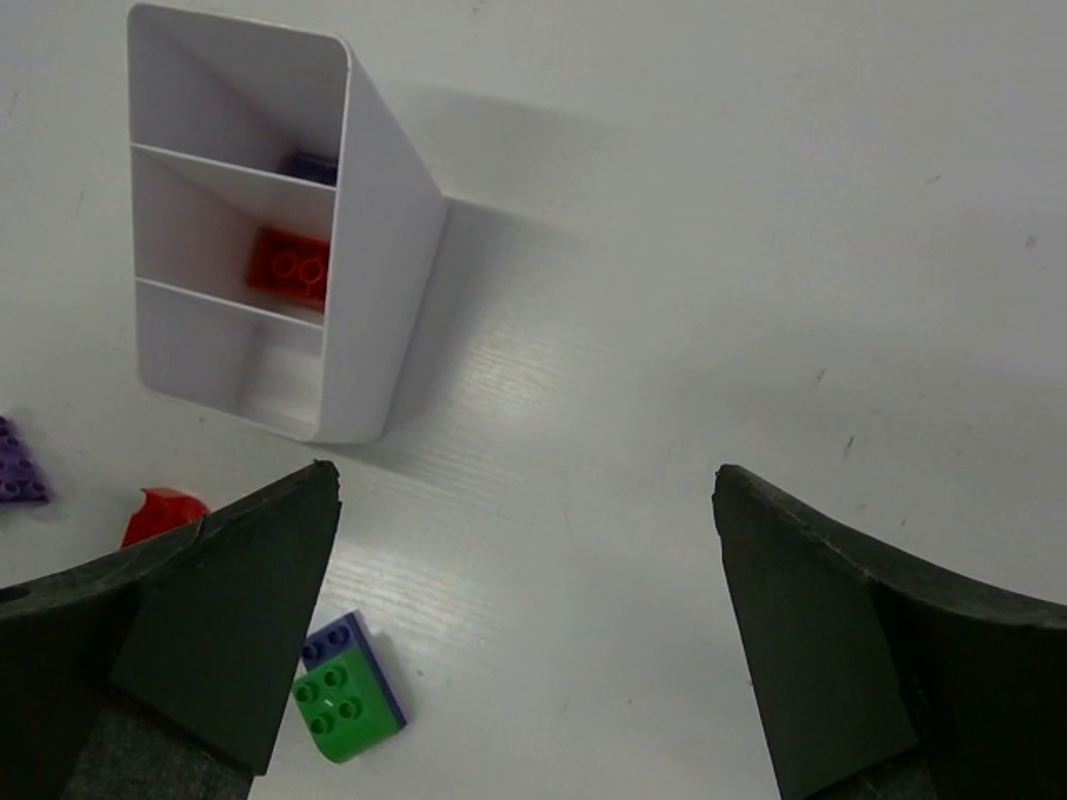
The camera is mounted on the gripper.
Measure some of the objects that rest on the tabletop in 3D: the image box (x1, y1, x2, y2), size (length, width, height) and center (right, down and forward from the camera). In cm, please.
- white compartment box: [128, 5, 447, 443], [15.1, 9.9, 12.7], [-11.5, -6.0, 30.1] cm

